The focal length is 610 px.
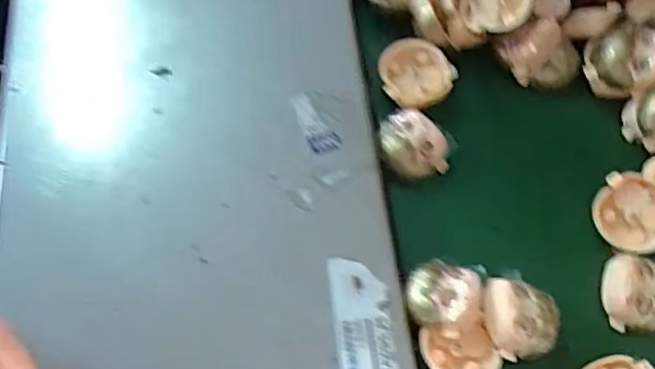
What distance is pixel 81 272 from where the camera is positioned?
365mm

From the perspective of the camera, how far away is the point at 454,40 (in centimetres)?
43.5

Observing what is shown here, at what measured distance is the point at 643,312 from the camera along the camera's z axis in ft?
1.230

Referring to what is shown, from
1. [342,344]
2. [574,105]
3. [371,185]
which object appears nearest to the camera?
[342,344]

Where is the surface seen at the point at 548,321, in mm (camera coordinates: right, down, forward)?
(131, 81, 360)

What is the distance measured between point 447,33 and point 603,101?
0.127 metres

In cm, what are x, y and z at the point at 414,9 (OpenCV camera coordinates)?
(6.4, -12.9, 44.7)

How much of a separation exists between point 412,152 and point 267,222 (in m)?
0.109

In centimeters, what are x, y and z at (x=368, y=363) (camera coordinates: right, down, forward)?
(2.3, 10.1, 34.4)

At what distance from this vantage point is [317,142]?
1.310ft

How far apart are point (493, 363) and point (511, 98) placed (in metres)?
0.199

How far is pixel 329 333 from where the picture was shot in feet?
1.149

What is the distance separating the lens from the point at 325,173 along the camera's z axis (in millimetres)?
390

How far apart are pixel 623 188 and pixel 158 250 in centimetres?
29.7

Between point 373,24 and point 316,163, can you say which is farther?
point 373,24

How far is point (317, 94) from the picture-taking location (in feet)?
1.376

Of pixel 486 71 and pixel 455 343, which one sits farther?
pixel 486 71

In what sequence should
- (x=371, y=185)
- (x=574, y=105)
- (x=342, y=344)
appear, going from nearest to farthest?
(x=342, y=344)
(x=371, y=185)
(x=574, y=105)

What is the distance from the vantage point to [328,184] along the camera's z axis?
38.9 centimetres

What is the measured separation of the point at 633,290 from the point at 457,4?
226 millimetres

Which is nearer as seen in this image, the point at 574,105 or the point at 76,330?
the point at 76,330

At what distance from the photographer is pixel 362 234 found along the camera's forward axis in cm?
37.4

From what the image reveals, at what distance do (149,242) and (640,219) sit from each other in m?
0.313
